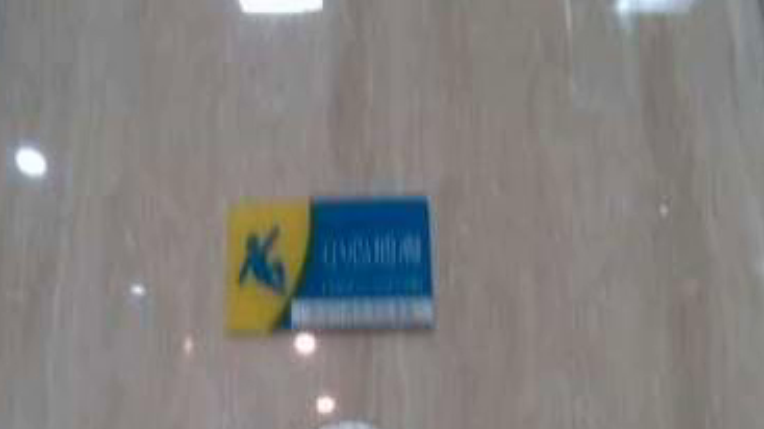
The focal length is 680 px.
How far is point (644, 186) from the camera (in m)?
0.429
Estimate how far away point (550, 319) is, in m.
0.406
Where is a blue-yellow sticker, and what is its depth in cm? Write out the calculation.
Position in the image: (315, 263)
Edge pixels: (228, 267), (430, 261)
Size in pixels = sqrt((430 - 228)^2 + (267 - 261)^2) = 202 px
Real size ≈ 12.3 cm
Distance from the camera = focal length * real size / size in pixels = 680 * 12.3 / 202 = 41.4 cm
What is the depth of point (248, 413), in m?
0.390
